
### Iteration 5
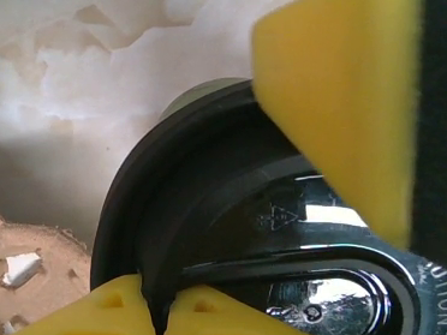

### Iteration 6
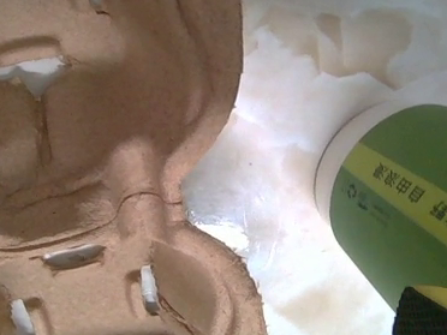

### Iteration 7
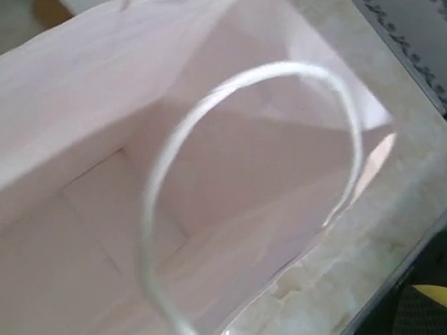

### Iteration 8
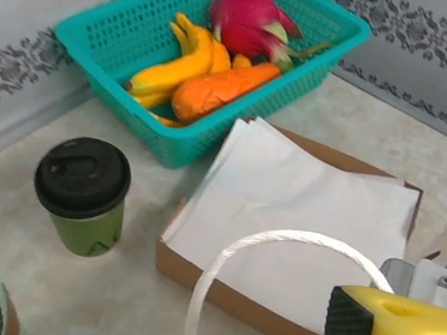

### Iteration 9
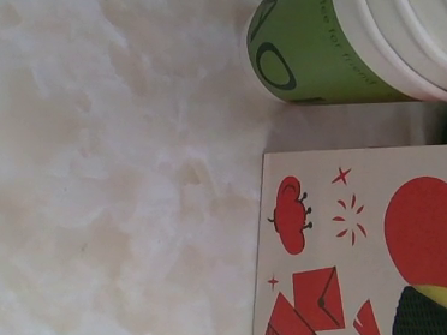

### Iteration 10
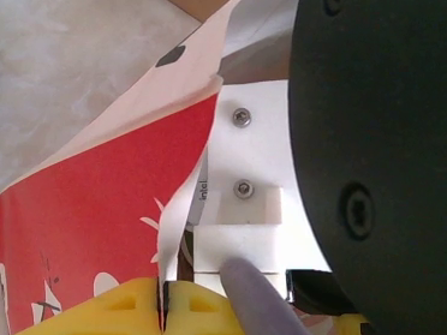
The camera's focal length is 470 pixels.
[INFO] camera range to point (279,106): 13.2 centimetres
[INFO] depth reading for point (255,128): 13.2 centimetres
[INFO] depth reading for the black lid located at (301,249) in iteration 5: 9.6 centimetres
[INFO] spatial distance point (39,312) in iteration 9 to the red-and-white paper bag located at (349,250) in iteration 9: 14.1 centimetres
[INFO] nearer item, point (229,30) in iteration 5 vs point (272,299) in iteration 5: point (272,299) in iteration 5
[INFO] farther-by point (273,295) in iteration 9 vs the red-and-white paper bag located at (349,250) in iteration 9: 4.5 centimetres
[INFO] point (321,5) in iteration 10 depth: 6.2 centimetres
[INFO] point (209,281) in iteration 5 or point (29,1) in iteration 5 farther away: point (29,1) in iteration 5
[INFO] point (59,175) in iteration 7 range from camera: 36.3 centimetres
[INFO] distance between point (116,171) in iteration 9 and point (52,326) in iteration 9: 7.9 centimetres
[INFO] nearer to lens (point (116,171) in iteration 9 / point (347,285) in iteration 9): point (347,285) in iteration 9
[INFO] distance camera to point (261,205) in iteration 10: 12.5 centimetres
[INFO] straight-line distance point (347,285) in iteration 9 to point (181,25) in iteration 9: 15.1 centimetres
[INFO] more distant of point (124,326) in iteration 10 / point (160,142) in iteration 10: point (160,142) in iteration 10
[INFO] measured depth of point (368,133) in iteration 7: 24.5 centimetres
